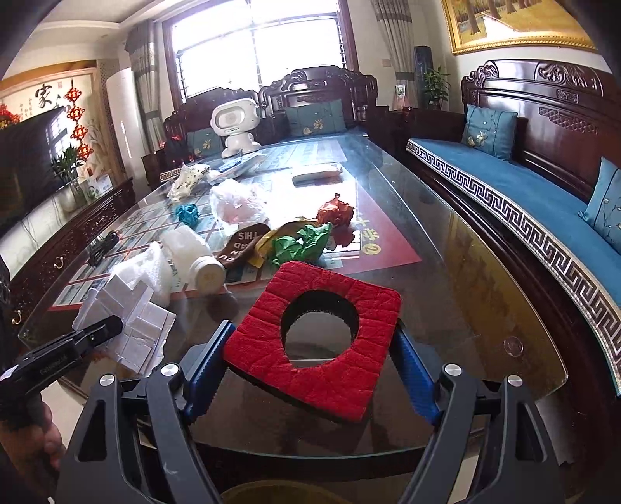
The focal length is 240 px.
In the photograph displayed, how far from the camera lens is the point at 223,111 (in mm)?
973

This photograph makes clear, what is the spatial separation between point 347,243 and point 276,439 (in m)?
0.246

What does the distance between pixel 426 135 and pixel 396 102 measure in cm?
54.1

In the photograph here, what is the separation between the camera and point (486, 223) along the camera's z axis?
701 millimetres

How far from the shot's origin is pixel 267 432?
13.5 cm

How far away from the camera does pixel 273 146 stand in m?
1.158

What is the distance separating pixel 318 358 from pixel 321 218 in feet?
0.658

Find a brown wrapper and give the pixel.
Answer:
[243, 244]

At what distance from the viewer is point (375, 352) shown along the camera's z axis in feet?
0.292

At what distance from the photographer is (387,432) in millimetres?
125

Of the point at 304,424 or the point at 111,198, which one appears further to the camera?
the point at 111,198

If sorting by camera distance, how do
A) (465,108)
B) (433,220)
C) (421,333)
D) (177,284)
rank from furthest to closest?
1. (465,108)
2. (433,220)
3. (177,284)
4. (421,333)

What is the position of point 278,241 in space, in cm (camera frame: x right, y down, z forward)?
(-3.6, -2.2, 27.8)

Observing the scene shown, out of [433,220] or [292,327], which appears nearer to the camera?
[292,327]

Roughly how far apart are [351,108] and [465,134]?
1.094m

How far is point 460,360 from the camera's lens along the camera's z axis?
0.154 metres

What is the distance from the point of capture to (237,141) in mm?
1072

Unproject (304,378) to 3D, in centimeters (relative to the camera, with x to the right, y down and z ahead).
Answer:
(-0.2, 4.5, 8.4)

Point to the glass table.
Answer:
(485,310)
